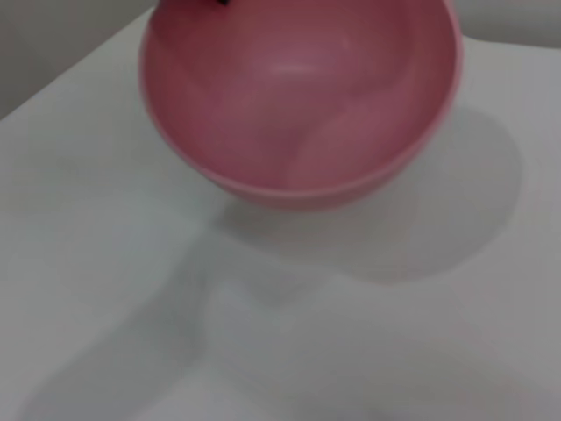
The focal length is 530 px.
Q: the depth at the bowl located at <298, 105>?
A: From the lens, the bowl located at <298, 105> is about 338 millimetres away.
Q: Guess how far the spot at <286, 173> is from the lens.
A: The camera is separated from the spot at <286, 173> by 316 millimetres.
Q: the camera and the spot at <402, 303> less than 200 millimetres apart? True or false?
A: false
